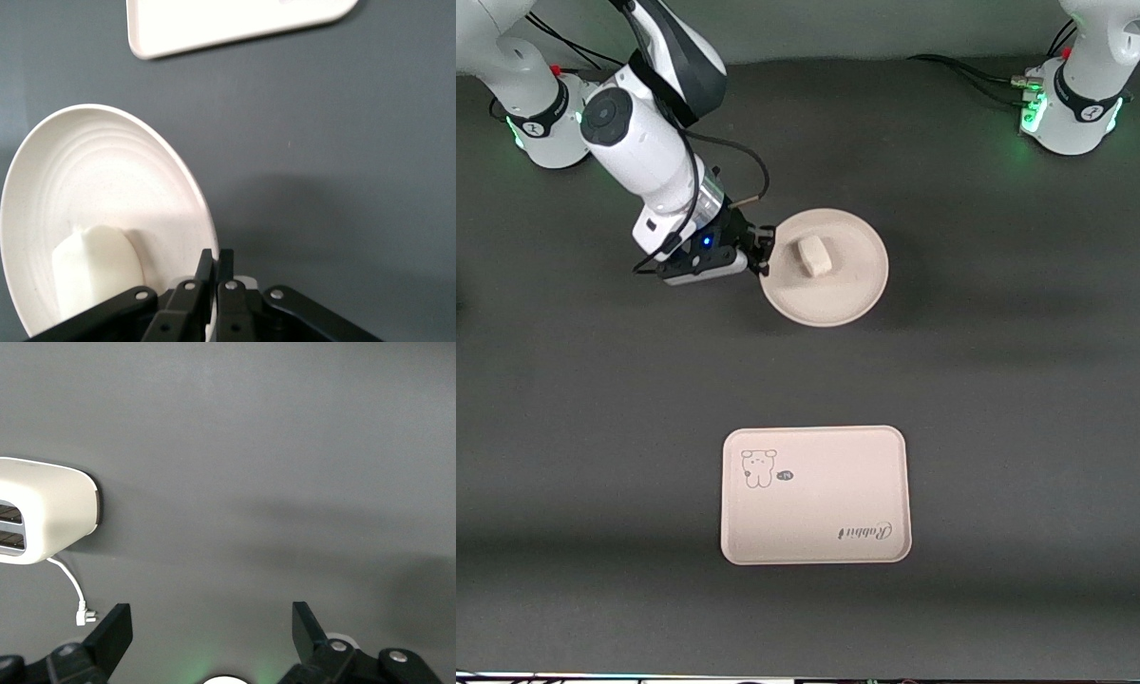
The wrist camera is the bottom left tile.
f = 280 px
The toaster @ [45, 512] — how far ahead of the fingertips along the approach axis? 0.243 meters
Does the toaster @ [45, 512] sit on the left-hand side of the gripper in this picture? yes
